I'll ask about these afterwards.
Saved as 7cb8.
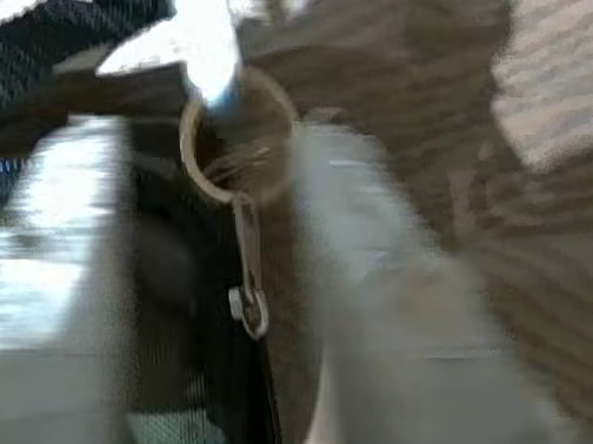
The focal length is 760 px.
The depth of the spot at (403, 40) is 319 millimetres.
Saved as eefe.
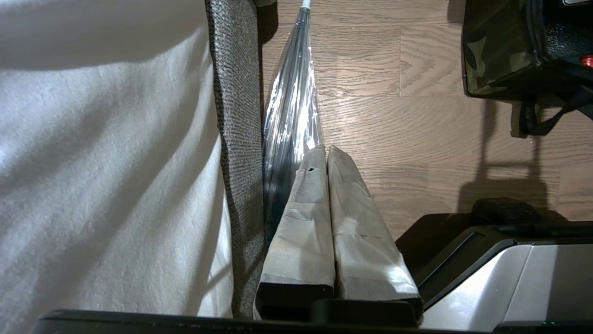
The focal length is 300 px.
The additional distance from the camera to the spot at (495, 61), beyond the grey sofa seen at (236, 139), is 163 millimetres.
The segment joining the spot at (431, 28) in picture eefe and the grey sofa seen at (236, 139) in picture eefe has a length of 464 millimetres.
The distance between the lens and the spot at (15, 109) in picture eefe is 103 millimetres.
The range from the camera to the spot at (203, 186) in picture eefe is 224 millimetres.
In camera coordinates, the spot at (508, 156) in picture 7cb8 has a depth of 340 millimetres.
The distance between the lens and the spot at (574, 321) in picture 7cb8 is 369 millimetres.
